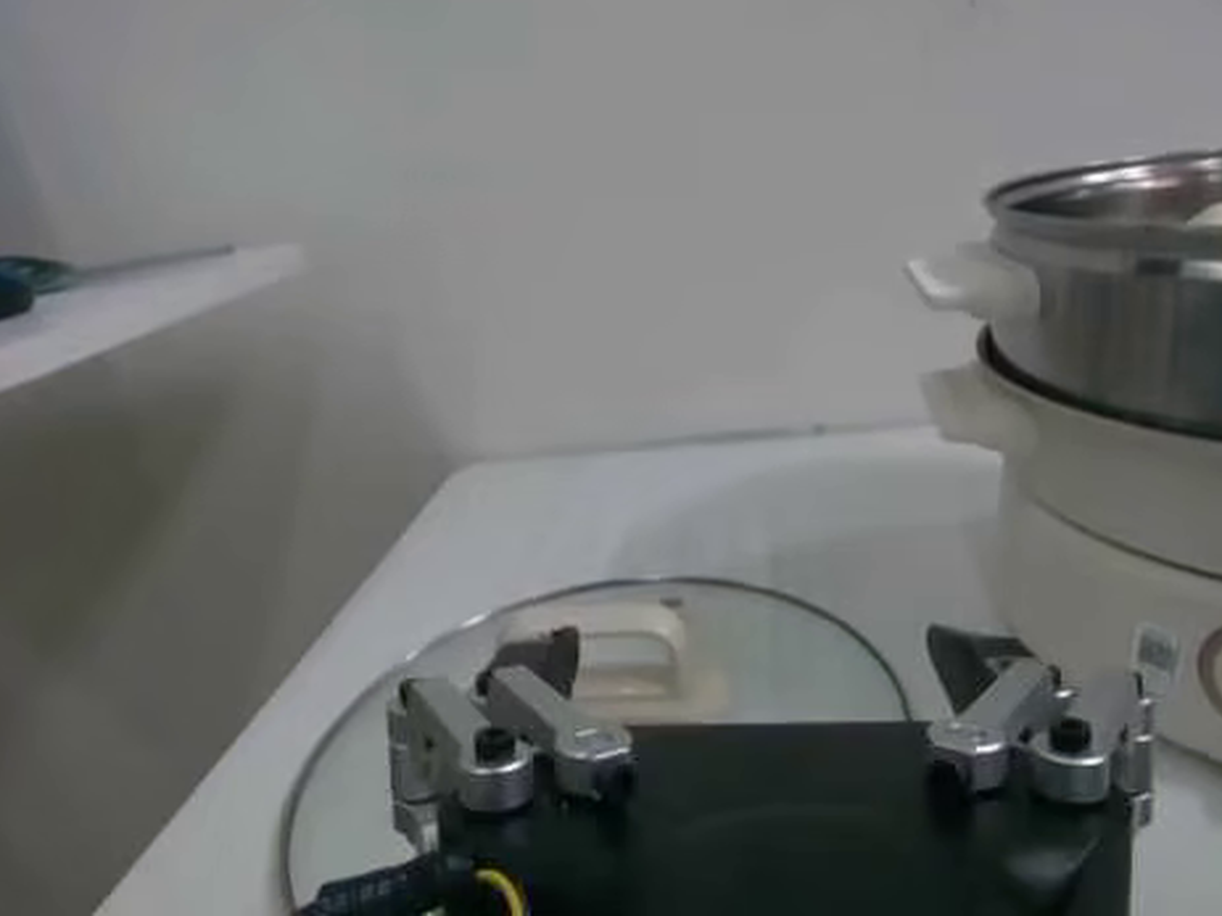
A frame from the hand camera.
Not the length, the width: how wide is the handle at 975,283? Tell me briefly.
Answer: About 52 millimeters, judging by the image.
